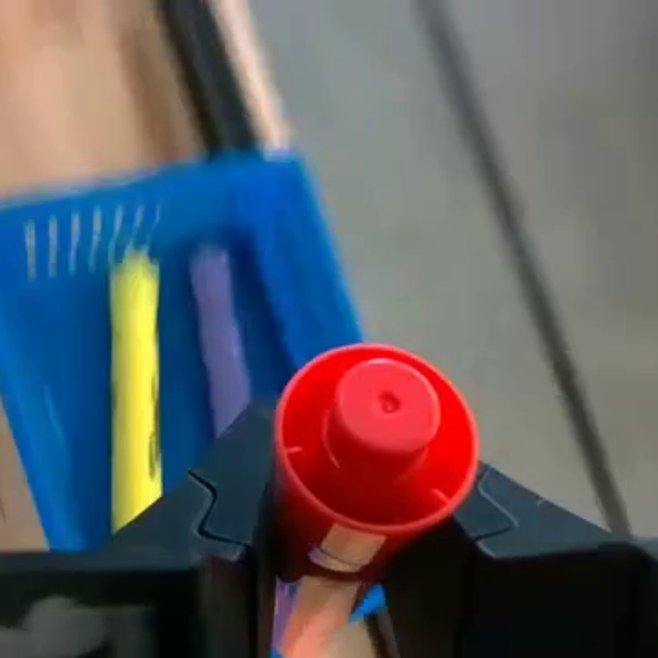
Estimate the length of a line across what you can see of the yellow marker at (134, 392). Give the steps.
True span ≈ 1.7 cm
Edge pixels: (110, 392), (158, 392)
Span in pixels = 158 − 110 = 48 px
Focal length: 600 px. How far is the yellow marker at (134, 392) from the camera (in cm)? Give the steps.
Distance = focal length × true span ÷ span in pixels = 600 × 1.7 ÷ 48 = 21.2 cm
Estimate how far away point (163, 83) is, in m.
0.251
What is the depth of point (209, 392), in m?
0.232
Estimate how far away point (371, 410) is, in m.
0.062
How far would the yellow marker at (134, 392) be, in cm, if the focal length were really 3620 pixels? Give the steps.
Distance = focal length × true span ÷ span in pixels = 3620 × 1.7 ÷ 48 = 128.2 cm
